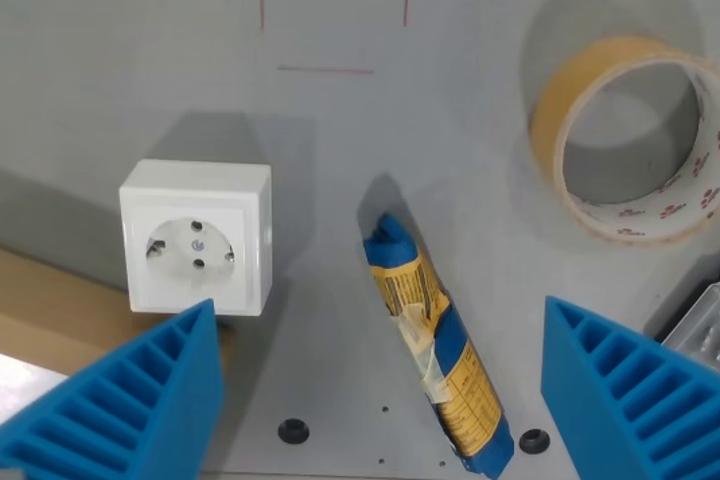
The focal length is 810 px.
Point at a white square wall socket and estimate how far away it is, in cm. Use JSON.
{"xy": [195, 237], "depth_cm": 38.2}
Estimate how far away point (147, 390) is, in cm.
12.3
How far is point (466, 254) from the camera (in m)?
0.42
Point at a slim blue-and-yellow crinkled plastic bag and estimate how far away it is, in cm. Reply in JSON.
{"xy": [438, 347], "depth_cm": 41.2}
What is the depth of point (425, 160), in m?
0.40
